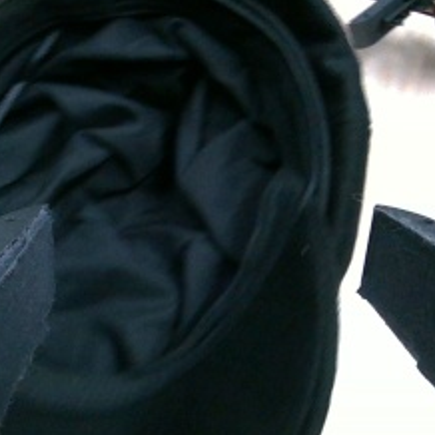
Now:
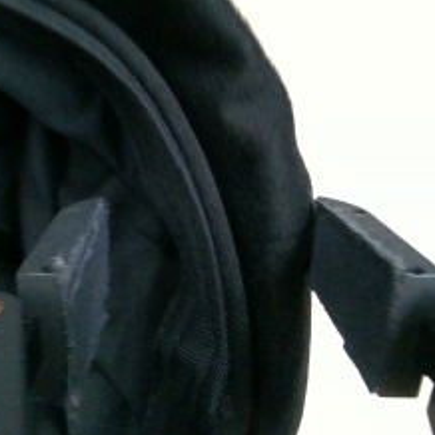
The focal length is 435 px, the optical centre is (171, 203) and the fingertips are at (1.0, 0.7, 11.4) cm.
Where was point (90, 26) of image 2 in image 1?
[264, 16]
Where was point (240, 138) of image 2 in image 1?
[331, 74]
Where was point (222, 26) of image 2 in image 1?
[331, 24]
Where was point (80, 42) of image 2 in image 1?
[258, 22]
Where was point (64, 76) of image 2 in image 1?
[233, 52]
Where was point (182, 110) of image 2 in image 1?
[306, 59]
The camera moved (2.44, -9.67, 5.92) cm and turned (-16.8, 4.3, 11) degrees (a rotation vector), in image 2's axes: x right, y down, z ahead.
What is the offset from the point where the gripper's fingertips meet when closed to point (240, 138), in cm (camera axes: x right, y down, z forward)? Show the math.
Match in image 1: (331, 74)
Lens distortion: small
With the camera's turn undone = (331, 74) rotated by (16.8, -4.3, -11) degrees = (272, -108)
Disparity in y = -108 - 138 = -246 px
Pixels from centre = -108 - 203 = -311 px
Depth = (focal length * move down - pixels from centre * move ahead) / disparity = (435 * (-9.67) - (-311) * 5.92) / (-246) = (-4206.45 - (-1841.12)) / (-246) = -2365.33 / (-246) = 9.6 cm
Right of the camera = (x - centre x) * depth / focal length = (240 - 171) * 9.6 / 435 = 1.5 cm
Down from the camera = (y - centre y) * depth / focal length = (138 - 203) * 9.6 / 435 = -1.4 cm
From the fingertips = (right, down, depth) - fingertips = (1.5, -1.4, 9.6) - (1.0, 0.7, 11.4) = (0.5, -2.1, -1.8) cm
Between the fingers? no
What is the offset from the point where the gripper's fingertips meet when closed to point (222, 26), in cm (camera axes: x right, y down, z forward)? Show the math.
Match in image 1: (331, 24)
Lens distortion: small
With the camera's turn undone = (331, 24) rotated by (16.8, -4.3, -11) degrees = (266, -175)
Disparity in y = -175 - 26 = -201 px
Pixels from centre = -175 - 203 = -378 px
Depth = (focal length * move down - pixels from centre * move ahead) / disparity = (435 * (-9.67) - (-378) * 5.92) / (-201) = (-4206.45 - (-2237.76)) / (-201) = -1968.69 / (-201) = 9.8 cm
Right of the camera = (x - centre x) * depth / focal length = (222 - 171) * 9.8 / 435 = 1.1 cm
Down from the camera = (y - centre y) * depth / focal length = (26 - 203) * 9.8 / 435 = -4.0 cm
From the fingertips = (right, down, depth) - fingertips = (1.1, -4.0, 9.8) - (1.0, 0.7, 11.4) = (0.1, -4.7, -1.6) cm
Between the fingers? no
